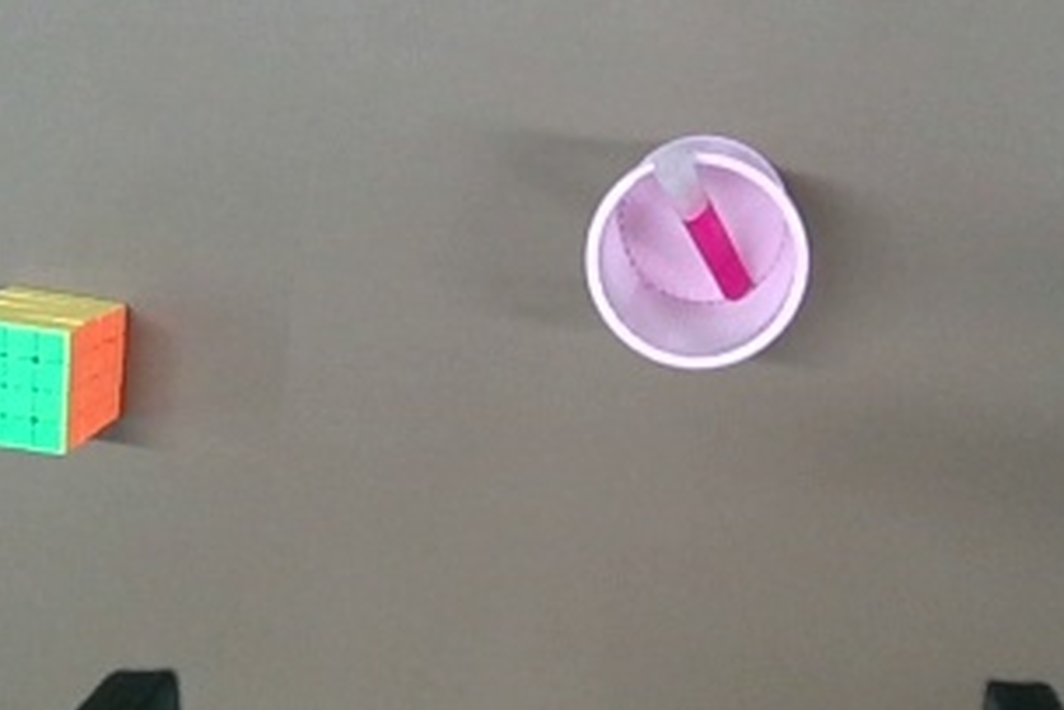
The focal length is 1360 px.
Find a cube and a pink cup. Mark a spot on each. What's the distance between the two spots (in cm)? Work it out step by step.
Cube: pixel (33, 358), depth ≈ 62.0 cm
Pink cup: pixel (663, 306), depth ≈ 62.3 cm
Difference in the image plane ≈ 29.0 cm
Depth difference = 62.3 - 62.0 = 0.3 cm
Distance = sqrt(difference in the image plane^2 + depth difference^2) = sqrt(29.0^2 + 0.3^2) = 29.0 cm
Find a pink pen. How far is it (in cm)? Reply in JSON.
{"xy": [677, 166], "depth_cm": 55.5}
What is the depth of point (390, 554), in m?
0.689
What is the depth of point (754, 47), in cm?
63.3
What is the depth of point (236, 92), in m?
0.649
